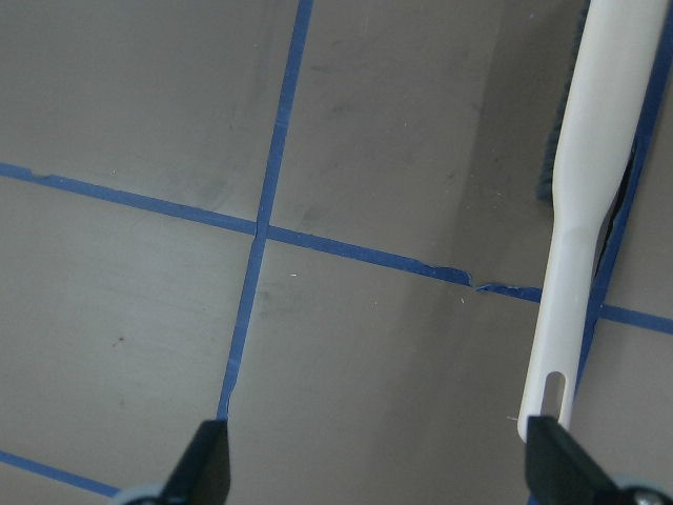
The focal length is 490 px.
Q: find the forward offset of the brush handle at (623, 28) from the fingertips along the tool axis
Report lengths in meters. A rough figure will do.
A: About 0.12 m.
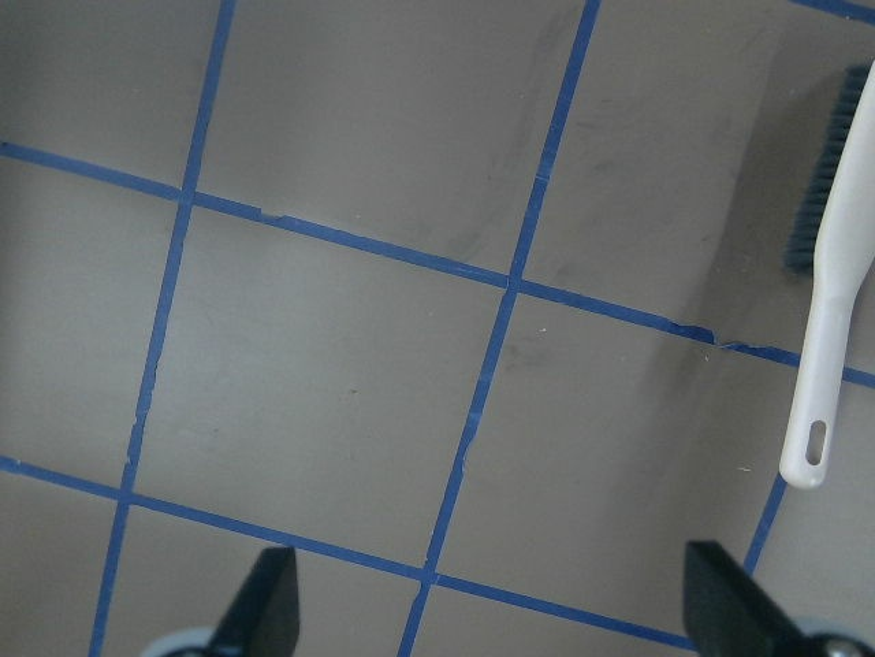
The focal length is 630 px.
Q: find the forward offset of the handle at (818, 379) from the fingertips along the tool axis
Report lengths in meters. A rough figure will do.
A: About 0.23 m.
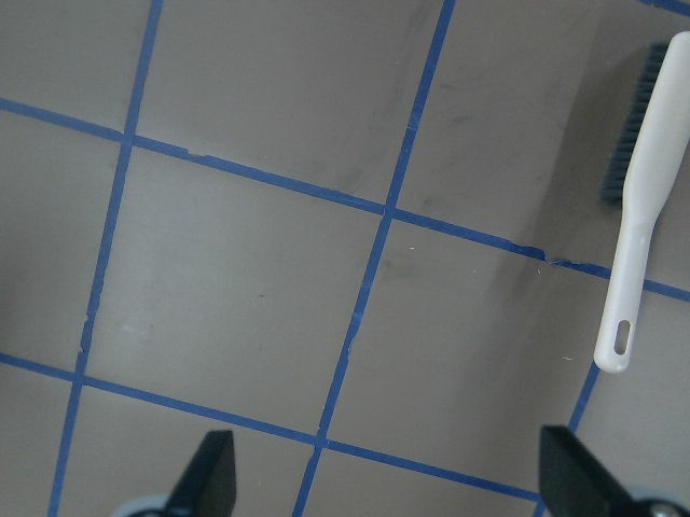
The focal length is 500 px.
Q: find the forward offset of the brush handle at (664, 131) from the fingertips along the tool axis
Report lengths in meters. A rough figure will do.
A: About 0.25 m.
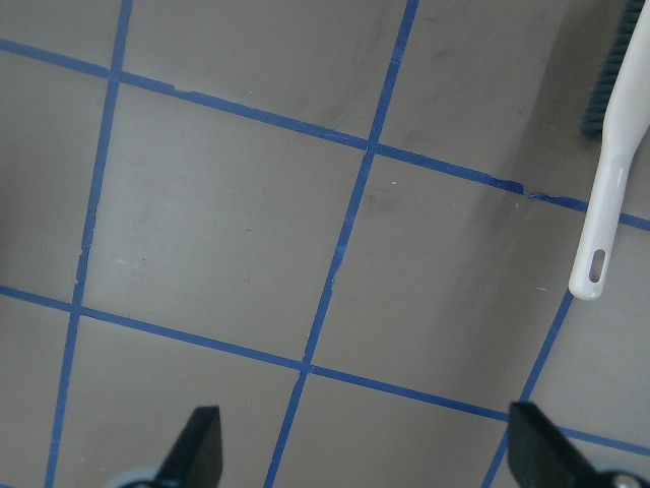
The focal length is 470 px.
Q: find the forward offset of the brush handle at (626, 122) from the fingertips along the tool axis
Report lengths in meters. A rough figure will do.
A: About 0.24 m.
